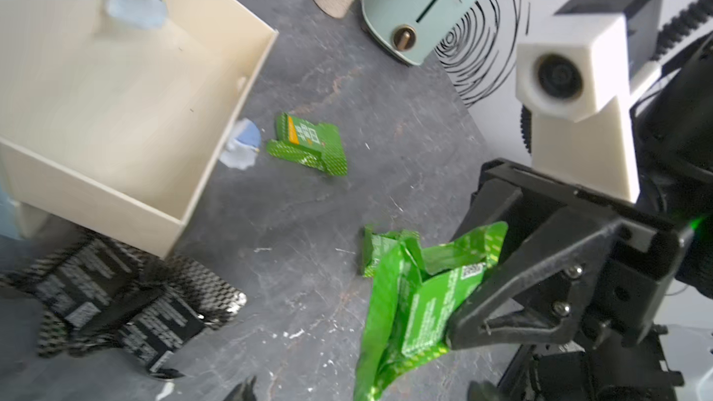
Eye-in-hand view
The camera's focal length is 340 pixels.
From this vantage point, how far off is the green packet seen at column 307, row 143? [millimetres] 353 millimetres
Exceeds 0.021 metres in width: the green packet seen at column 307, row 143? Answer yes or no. Yes
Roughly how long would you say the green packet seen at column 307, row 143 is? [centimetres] 7.9 centimetres
